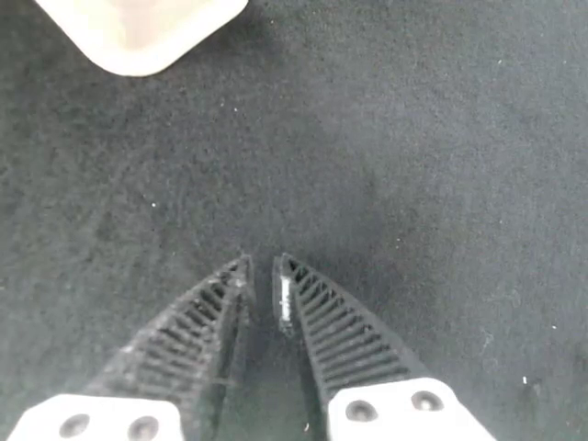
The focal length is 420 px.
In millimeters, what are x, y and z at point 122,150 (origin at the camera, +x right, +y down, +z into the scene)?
(-57, -22, 143)

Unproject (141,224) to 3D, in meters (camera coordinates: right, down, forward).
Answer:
(-0.050, 0.004, 0.141)

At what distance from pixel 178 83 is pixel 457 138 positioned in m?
0.127

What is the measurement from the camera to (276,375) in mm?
150

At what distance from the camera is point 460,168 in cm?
19.3

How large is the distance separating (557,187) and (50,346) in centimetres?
23.3

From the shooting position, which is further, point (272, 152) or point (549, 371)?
point (549, 371)

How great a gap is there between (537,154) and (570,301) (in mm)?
74

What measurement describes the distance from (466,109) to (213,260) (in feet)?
0.458

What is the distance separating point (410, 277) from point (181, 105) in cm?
11.4

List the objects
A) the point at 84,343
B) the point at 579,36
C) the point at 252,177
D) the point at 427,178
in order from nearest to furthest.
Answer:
the point at 84,343
the point at 252,177
the point at 427,178
the point at 579,36

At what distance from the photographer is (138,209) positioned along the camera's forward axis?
14.2cm

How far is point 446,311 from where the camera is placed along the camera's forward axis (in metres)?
0.179

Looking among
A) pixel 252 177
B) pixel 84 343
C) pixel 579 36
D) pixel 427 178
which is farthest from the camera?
pixel 579 36

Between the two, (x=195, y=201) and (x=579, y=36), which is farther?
(x=579, y=36)

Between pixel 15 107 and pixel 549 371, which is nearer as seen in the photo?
pixel 15 107

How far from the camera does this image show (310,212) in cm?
16.4

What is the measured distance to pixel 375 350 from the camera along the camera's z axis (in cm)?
9.4

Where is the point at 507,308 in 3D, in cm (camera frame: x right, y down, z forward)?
(10.0, 4.3, 19.1)

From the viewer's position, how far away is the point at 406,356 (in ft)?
0.297

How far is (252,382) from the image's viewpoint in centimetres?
14.6

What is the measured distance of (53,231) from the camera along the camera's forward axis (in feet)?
0.433

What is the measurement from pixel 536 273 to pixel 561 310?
0.023m
